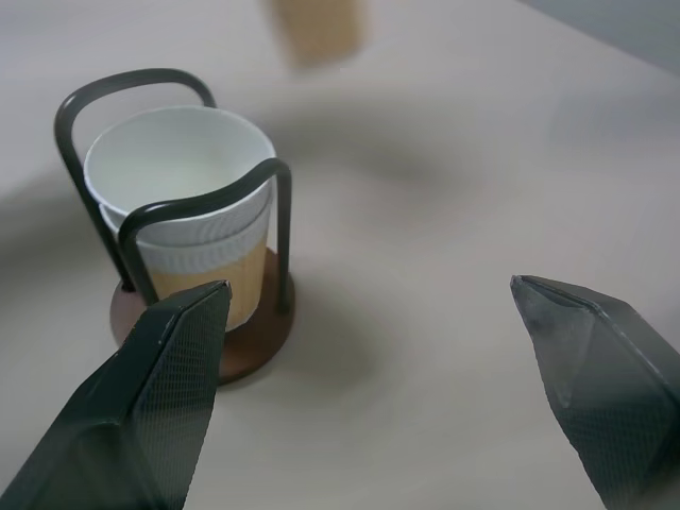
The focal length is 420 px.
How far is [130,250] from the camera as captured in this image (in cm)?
15.4

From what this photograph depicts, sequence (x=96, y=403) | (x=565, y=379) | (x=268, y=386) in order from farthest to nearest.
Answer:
1. (x=268, y=386)
2. (x=565, y=379)
3. (x=96, y=403)

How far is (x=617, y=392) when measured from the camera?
0.218 ft

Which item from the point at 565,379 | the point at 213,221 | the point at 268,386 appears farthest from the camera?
the point at 268,386

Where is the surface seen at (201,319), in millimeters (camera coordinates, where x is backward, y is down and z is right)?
(-82, 12, -26)

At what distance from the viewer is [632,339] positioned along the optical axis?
2.56 inches

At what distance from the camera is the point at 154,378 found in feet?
0.204

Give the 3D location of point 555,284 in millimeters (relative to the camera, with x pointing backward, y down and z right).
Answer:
(-90, 6, 48)

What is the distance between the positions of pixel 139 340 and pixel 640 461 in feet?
0.261

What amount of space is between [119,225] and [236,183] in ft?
0.164

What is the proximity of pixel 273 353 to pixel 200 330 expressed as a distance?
166 mm

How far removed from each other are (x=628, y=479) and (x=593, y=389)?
1.4 centimetres

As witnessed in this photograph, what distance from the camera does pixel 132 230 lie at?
0.477ft

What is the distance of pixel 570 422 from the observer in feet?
0.259

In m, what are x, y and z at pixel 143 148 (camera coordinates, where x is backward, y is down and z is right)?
(-0.177, -0.046, -0.081)

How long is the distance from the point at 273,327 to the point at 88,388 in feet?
0.614

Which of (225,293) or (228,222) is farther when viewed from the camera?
(228,222)

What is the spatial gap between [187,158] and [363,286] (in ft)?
0.481

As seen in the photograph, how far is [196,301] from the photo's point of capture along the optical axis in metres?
0.081

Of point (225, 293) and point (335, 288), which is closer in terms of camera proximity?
point (225, 293)

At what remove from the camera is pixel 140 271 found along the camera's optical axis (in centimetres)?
16.7

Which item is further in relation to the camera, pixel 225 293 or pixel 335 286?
pixel 335 286

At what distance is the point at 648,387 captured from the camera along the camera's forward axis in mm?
61
